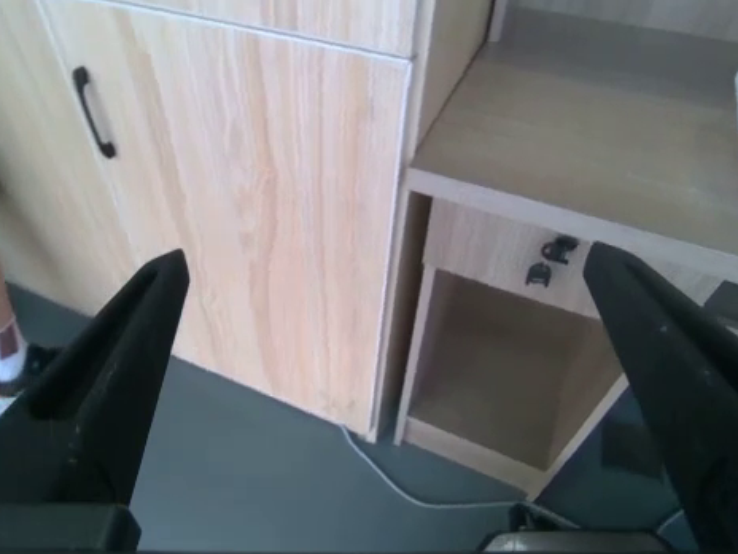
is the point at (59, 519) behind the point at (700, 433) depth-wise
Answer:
No.
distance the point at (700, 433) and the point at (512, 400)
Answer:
0.952 metres.
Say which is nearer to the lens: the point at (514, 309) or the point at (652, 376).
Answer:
The point at (652, 376).
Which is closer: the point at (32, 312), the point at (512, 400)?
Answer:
The point at (512, 400).
